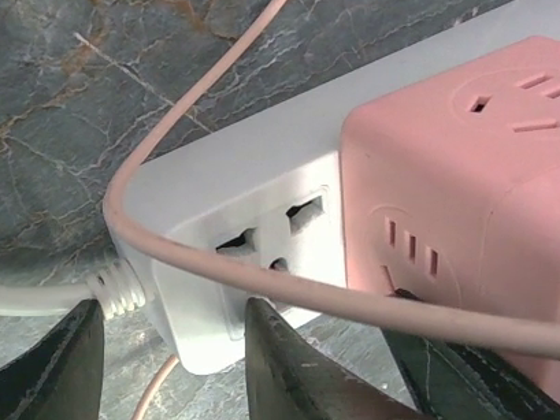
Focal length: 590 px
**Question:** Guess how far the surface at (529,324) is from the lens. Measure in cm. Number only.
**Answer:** 10.0

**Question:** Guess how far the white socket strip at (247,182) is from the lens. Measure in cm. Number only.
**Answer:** 13.8

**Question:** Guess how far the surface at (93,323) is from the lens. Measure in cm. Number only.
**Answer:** 12.0

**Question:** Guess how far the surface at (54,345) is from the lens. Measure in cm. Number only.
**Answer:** 10.2

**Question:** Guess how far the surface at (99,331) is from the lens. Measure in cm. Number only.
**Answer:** 12.3

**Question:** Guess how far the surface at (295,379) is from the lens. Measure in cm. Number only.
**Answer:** 9.3

